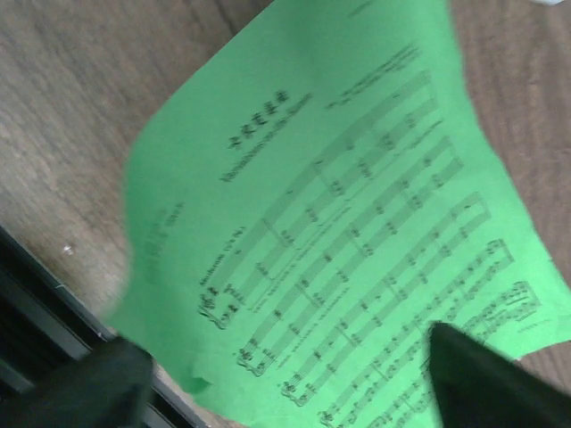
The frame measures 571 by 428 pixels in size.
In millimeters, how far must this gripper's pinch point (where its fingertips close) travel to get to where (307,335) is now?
107

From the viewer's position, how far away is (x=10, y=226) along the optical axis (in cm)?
13.5

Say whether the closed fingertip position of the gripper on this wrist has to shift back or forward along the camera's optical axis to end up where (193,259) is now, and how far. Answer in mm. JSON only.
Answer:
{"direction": "forward", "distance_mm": 68}

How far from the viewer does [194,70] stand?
144 mm

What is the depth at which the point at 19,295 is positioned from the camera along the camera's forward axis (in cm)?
14.2

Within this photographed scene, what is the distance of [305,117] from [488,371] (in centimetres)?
13.0

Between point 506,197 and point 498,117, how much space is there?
5.3 cm

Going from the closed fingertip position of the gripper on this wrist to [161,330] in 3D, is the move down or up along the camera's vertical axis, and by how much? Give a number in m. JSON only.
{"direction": "down", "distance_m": 0.019}

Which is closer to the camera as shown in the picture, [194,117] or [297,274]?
[194,117]

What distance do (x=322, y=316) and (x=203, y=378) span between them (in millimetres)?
71

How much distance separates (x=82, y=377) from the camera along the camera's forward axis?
0.063m

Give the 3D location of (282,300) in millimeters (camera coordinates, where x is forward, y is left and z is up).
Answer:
(186, 4, -45)

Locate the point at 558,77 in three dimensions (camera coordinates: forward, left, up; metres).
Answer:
(0.216, -0.168, 0.088)

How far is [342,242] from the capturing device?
19.0 centimetres

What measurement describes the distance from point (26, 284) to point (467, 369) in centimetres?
16.1

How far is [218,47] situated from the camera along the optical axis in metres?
0.145

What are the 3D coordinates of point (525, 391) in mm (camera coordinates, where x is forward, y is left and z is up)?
(58, -39, -29)

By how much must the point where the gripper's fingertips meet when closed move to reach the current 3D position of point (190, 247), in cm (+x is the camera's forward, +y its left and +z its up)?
(6.6, 4.6, 2.1)

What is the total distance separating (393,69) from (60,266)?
0.588 ft

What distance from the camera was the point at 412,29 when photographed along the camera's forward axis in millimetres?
174

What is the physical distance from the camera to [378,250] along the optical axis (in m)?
0.200

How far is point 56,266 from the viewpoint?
14.4 centimetres

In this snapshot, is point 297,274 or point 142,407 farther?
point 297,274

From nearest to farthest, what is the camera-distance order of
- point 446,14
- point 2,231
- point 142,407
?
point 142,407 < point 2,231 < point 446,14

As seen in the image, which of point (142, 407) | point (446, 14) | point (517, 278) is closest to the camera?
point (142, 407)

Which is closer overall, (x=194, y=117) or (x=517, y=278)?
(x=194, y=117)

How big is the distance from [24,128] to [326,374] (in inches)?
7.61
